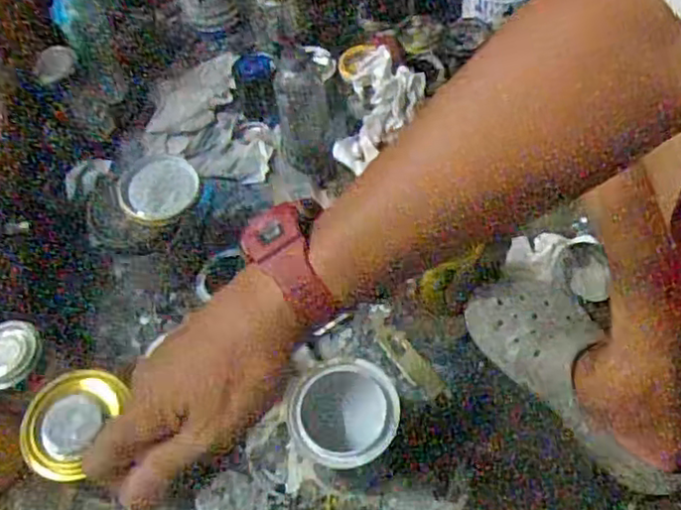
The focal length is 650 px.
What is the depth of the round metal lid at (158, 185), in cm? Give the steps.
Edges: (116, 188), (200, 188)
Real size ≈ 9.8 cm
Size in pixels = 200 − 116 = 84 px
Depth = focal length × real size ÷ size in pixels = 650 × 9.8 ÷ 84 = 75.8 cm
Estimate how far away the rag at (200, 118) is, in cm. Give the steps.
Edges: (226, 51), (225, 178)
Real size ≈ 19.0 cm
Size in pixels = √((226 − 225)² + (178 − 51)²) = 127 px
Depth = focal length × real size ÷ size in pixels = 650 × 19.0 ÷ 127 = 97.2 cm
